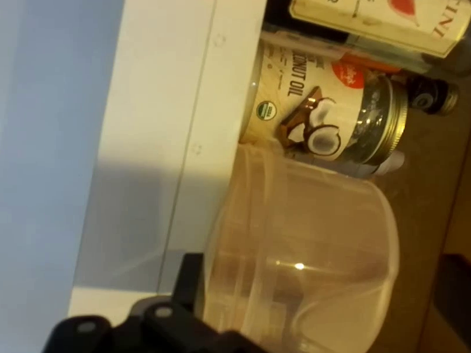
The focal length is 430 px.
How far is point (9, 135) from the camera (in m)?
0.42
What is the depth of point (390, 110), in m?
0.31
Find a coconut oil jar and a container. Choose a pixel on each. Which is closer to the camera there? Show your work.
Coconut oil jar: pixel (326, 110), depth ≈ 30.5 cm
Container: pixel (303, 252), depth ≈ 17.3 cm
Comparison: 17.3 < 30.5
Answer: container
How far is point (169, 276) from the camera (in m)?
0.16
